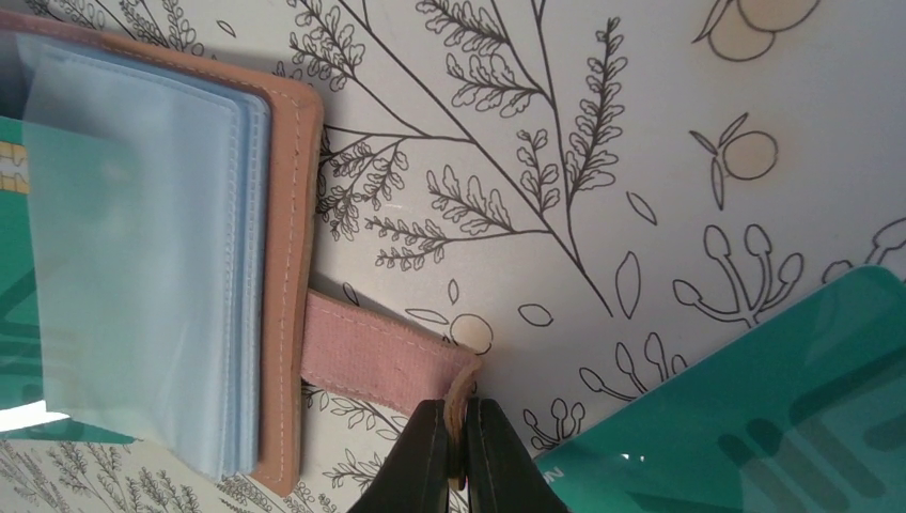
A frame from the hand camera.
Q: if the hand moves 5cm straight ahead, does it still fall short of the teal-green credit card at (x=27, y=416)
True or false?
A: false
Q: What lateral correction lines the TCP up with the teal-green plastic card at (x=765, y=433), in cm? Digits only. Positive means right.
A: 5.0
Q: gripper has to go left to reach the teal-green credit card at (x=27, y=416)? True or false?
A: true
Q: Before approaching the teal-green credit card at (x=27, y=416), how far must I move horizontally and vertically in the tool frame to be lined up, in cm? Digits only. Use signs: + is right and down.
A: -13.2, 3.0
